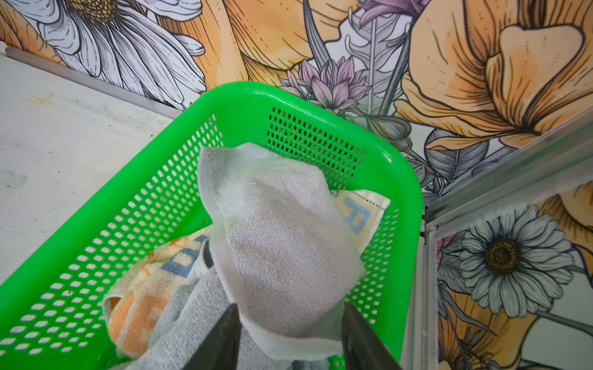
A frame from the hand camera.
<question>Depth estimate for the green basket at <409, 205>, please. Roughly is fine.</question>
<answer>21 centimeters</answer>
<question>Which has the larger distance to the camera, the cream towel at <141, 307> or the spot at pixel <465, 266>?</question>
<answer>the spot at pixel <465, 266></answer>
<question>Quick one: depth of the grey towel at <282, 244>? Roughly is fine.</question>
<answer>17 centimeters</answer>
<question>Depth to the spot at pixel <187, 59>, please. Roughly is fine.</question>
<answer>29 centimeters</answer>
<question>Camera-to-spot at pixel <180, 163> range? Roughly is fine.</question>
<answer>22 centimeters</answer>
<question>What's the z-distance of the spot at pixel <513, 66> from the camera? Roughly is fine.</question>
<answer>18 centimeters</answer>
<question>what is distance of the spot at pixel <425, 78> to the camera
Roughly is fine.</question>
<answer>21 centimeters</answer>
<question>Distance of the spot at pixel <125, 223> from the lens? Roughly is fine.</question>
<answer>19 centimeters</answer>
